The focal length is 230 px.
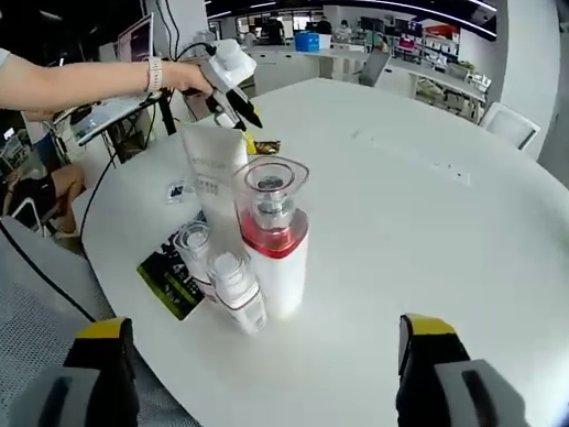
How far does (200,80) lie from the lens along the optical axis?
0.31 meters

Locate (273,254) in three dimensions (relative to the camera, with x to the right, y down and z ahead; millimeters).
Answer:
(-7, 25, 139)

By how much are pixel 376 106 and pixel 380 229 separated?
581 millimetres

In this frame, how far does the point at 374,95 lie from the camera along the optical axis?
801mm

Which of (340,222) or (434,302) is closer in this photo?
(434,302)

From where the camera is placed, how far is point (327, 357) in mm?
190

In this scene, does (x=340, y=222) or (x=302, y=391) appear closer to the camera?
(x=302, y=391)

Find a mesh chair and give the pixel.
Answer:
(21,316)

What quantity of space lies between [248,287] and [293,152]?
1.182ft

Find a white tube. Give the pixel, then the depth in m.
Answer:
(211, 178), 0.150 m

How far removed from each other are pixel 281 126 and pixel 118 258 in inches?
18.68

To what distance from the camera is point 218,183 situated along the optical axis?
0.15 m

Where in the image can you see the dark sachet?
(167,275)

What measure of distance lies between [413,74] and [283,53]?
149.6 centimetres

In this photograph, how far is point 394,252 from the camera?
275mm

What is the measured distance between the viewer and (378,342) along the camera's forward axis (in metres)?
0.20

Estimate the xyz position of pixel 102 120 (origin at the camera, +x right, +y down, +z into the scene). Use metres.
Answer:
(-0.467, -0.248, 0.431)

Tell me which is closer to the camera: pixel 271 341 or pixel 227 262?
pixel 227 262

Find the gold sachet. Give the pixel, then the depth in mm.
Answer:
(266,148), 477 mm

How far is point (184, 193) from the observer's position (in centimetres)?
37.9

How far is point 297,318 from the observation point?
0.22 m
